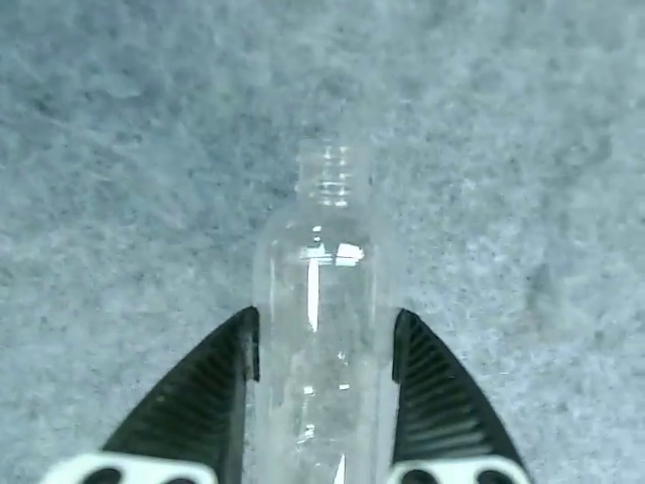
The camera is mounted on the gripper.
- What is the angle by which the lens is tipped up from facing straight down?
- 24°
